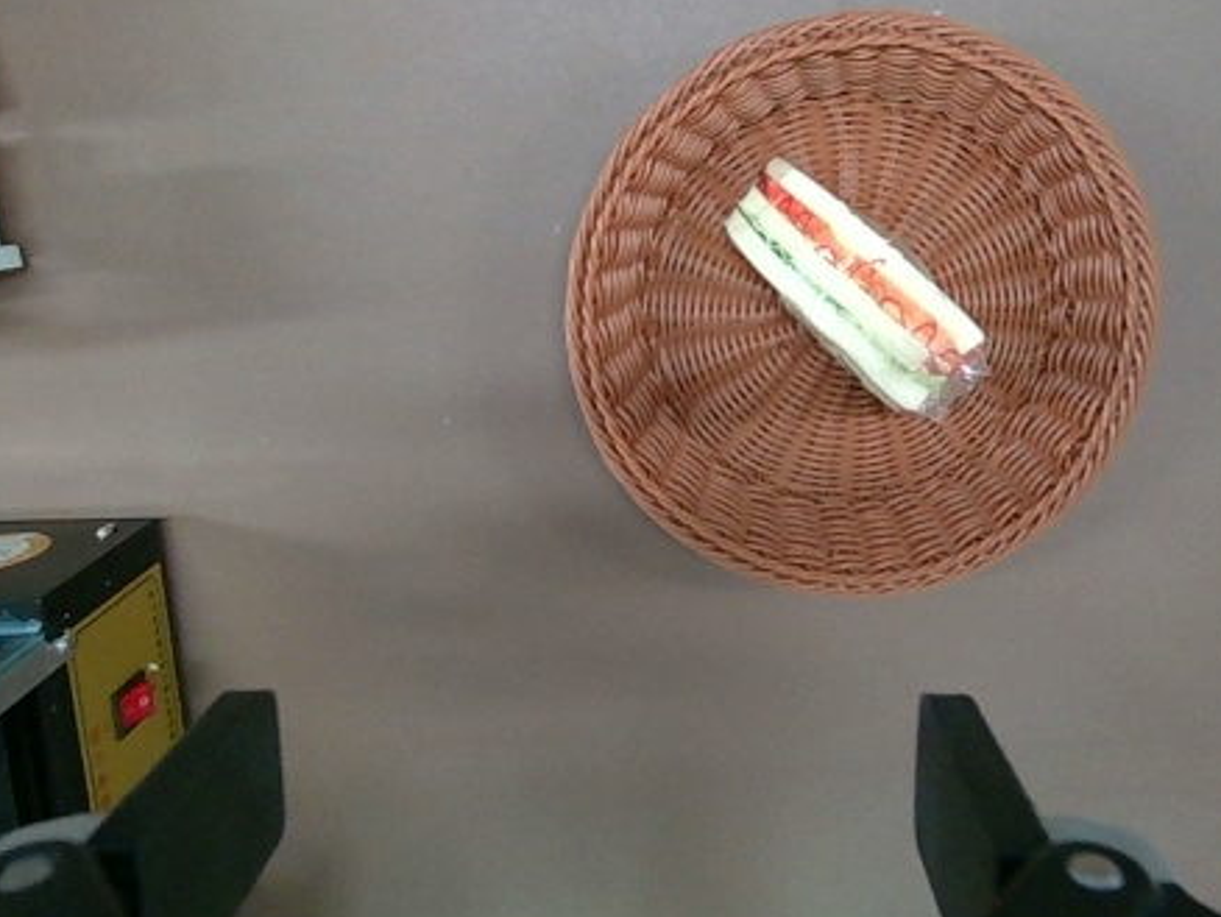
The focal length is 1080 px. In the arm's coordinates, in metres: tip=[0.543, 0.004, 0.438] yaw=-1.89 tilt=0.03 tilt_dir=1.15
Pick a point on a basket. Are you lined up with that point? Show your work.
Basket: at (740, 433)
Spot straight below the gripper: (683, 331)
Error right in the picture ≈ 0.030 m
Error up in the picture ≈ -0.056 m
Picture right, in the arm's axes = (cos(yaw), sin(yaw)) = (cos(-1.89), sin(-1.89)) = (-0.314, -0.949)
Picture up, in the arm's axes = (-sin(yaw), cos(yaw)) = (0.949, -0.314)
Move = error right × picture right + error up × picture up = 0.030 × (-0.314, -0.949) + (-0.056) × (0.949, -0.314) = (-0.063, -0.011) m
Target = tip + move = (0.543, 0.004) + (-0.063, -0.011) = (0.480, -0.007) m
Length of the move = √((-0.063)² + (-0.011)²) = 0.064 m
Lined up (within 0.02 m)? 0.064 ≥ 0.02, so no
